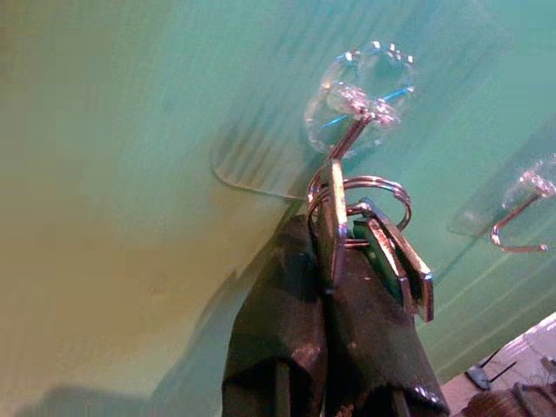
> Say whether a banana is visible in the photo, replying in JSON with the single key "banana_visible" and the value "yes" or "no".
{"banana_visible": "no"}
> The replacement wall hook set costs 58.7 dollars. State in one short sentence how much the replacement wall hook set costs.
The replacement wall hook set costs 58.7 dollars.
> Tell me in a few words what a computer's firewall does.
Blocks unwanted network traffic
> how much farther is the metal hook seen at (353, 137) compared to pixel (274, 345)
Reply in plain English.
The metal hook seen at (353, 137) sits 3.4 cm further back.
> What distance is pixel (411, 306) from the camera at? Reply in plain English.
Looks like 6.9 cm.
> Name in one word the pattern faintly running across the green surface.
Lines
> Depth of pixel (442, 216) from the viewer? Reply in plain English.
I'd say 14.0 cm.
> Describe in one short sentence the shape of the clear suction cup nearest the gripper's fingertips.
The clear suction cup is round.
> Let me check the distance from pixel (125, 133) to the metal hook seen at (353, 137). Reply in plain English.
It's about 5.5 cm.
